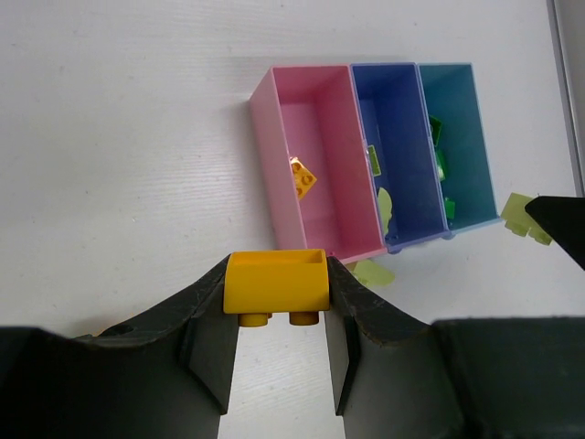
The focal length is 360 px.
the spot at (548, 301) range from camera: 502 mm
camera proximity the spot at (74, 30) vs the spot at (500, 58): the spot at (74, 30)
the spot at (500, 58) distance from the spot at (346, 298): 539 mm
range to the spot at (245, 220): 341 mm
